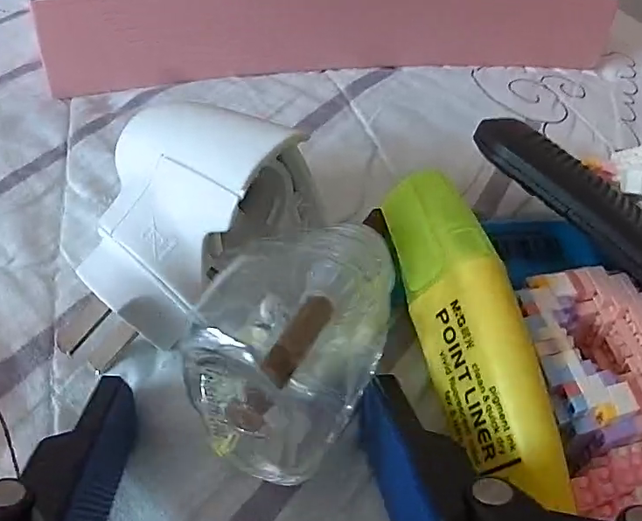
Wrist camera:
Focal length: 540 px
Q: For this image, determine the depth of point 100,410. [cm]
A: 9.5 cm.
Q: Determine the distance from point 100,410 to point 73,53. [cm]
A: 15.0 cm.
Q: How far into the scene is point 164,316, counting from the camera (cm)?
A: 11.7 cm.
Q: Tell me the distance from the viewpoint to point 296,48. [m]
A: 0.212 m.
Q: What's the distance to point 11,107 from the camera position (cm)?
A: 18.5 cm.
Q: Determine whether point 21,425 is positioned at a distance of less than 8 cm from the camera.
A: Nope.
